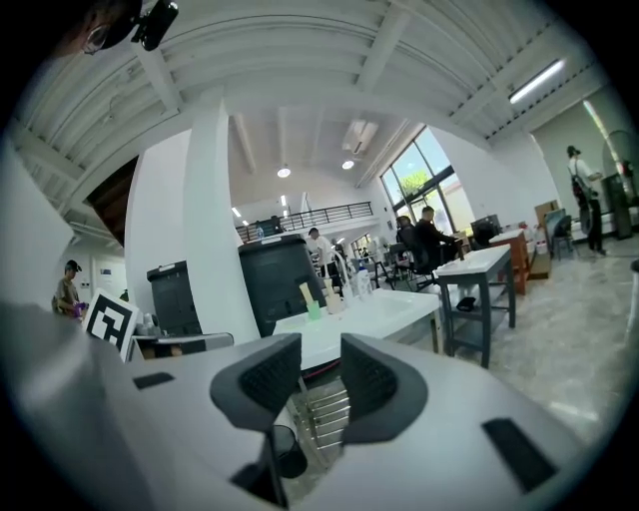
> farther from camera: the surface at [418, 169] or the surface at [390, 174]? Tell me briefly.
It would be the surface at [390, 174].
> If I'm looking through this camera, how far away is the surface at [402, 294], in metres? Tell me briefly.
About 0.73 m.
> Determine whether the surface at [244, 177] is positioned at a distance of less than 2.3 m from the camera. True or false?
false
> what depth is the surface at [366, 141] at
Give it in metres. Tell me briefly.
Maybe 4.68 m.
